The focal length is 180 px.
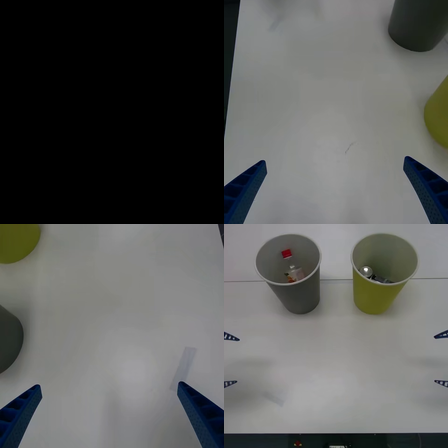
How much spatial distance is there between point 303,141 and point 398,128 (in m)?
0.205

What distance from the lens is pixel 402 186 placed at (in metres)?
0.344

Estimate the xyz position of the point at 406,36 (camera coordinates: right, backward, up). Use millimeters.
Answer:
(189, -489, 202)

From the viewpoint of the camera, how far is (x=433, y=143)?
0.391m

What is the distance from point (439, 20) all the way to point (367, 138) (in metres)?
0.321

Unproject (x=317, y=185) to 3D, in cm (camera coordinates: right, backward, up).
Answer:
(-3.4, -33.1, -13.3)

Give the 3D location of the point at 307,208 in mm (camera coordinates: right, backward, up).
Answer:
(-48, -312, -165)

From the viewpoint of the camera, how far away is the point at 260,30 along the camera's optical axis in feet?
1.636

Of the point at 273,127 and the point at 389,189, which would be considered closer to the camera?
the point at 389,189

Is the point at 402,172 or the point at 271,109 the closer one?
the point at 402,172

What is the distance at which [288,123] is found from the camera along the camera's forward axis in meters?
0.380

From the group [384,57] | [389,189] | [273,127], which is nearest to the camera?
[389,189]

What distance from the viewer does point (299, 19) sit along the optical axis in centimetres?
54.2

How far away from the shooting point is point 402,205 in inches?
12.92

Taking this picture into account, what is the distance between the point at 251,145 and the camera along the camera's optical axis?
347 millimetres

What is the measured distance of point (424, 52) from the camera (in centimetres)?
52.1

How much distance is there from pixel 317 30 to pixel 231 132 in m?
0.360

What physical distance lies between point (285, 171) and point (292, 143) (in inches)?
2.08

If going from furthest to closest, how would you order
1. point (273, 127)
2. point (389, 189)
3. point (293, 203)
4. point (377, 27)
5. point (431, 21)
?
point (377, 27) → point (431, 21) → point (273, 127) → point (389, 189) → point (293, 203)

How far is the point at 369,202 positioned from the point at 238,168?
0.795 feet

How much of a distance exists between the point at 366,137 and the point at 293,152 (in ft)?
0.494

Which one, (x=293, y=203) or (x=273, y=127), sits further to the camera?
(x=273, y=127)

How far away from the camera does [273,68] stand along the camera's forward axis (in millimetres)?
443
